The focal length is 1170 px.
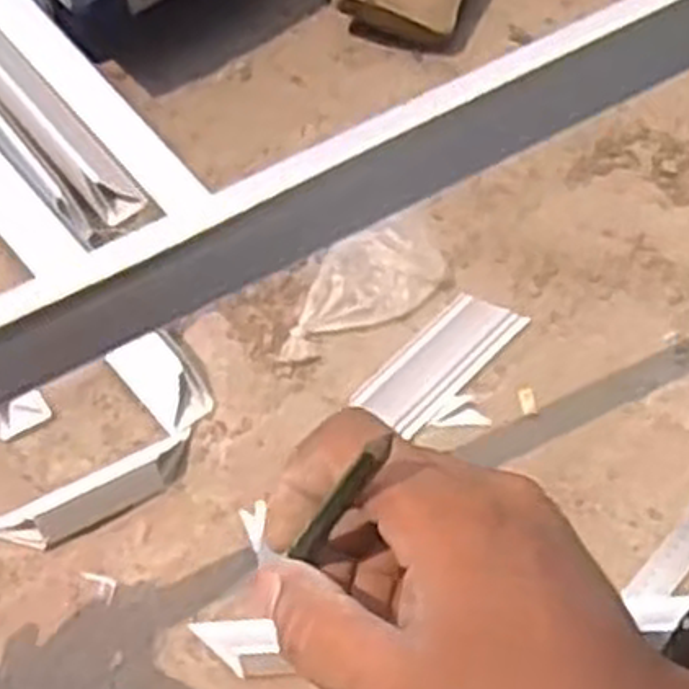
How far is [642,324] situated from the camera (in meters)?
0.987

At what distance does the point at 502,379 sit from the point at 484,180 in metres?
0.217

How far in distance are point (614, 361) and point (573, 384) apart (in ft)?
0.140

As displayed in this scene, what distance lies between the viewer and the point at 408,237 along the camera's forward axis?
1034 mm

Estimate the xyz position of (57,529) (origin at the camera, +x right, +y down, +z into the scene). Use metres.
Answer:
(-0.210, 0.138, 0.876)

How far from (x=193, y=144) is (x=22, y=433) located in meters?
0.325

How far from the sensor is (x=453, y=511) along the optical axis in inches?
12.97

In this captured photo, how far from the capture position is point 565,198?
1067mm

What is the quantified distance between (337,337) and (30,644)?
1.123 feet

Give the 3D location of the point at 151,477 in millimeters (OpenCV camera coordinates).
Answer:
(-147, 104, 911)

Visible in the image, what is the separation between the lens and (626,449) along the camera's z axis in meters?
0.911

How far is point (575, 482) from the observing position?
0.892 meters

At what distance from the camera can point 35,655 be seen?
841 millimetres

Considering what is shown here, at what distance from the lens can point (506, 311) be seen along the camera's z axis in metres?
0.981

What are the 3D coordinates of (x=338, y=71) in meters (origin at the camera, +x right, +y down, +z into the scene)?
(-0.003, -0.262, 1.172)

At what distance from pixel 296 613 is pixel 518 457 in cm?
58.2

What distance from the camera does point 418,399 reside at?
0.940 meters
